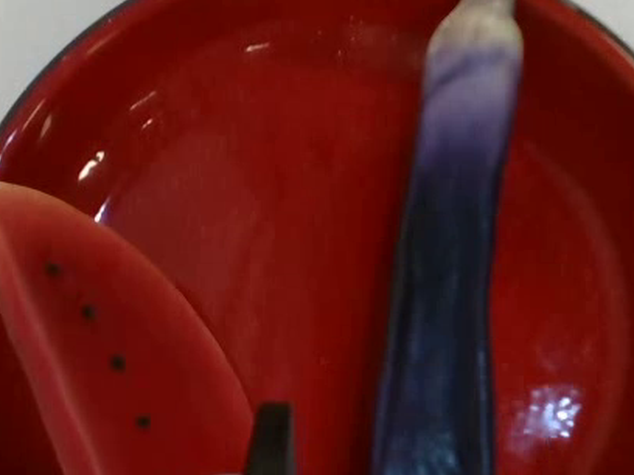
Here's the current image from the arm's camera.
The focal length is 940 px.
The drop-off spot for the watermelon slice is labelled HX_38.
Quick one: depth of the watermelon slice @ (101, 336) (centimetres)? A rough figure will do. Return JSON. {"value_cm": 26}
The purple eggplant @ (449, 295) is how far from the camera (centimetres)? A rough figure will do. Return JSON. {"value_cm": 27}
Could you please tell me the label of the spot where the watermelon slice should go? The watermelon slice should go to the spot labelled HX_38.
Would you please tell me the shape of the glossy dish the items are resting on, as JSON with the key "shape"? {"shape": "round"}
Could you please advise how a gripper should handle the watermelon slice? Grip it gently across its flat sides so that it isn't crushed and doesn't slip.
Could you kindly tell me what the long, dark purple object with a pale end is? An eggplant
